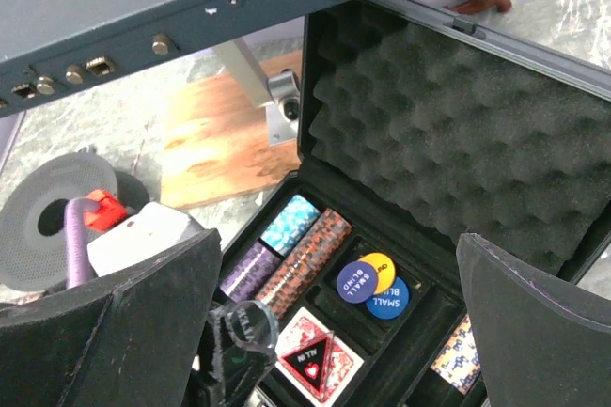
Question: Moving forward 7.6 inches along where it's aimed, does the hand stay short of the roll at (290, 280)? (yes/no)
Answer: No.

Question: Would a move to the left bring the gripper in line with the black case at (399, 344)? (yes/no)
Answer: No.

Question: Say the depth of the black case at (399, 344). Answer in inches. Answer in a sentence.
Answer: The camera is 16.8 inches from the black case at (399, 344).

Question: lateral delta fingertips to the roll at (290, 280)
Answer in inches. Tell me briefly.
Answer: 2.5 inches left.

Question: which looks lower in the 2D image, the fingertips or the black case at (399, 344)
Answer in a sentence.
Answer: The black case at (399, 344) is lower in the 2D image.

